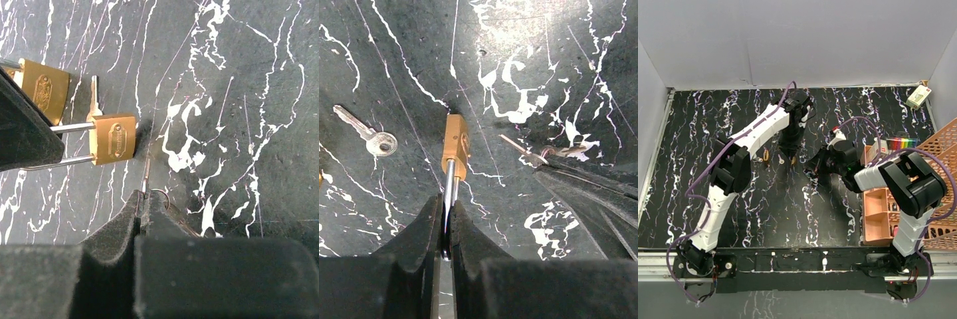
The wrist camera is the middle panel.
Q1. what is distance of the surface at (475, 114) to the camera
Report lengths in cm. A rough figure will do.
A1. about 17 centimetres

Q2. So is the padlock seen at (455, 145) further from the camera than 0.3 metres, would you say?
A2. no

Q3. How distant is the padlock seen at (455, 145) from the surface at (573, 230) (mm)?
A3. about 164 millimetres

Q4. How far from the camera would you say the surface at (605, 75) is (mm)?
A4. about 161 millimetres

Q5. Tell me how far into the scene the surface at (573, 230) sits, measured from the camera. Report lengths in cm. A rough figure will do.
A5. about 26 centimetres

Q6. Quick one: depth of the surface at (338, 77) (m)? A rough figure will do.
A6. about 0.14 metres

